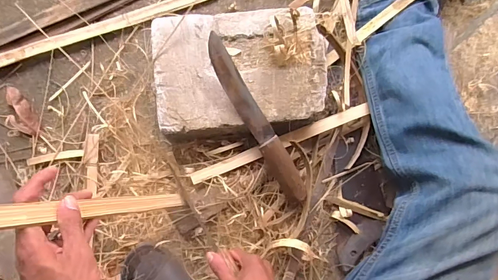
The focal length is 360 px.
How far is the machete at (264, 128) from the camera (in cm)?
58.0
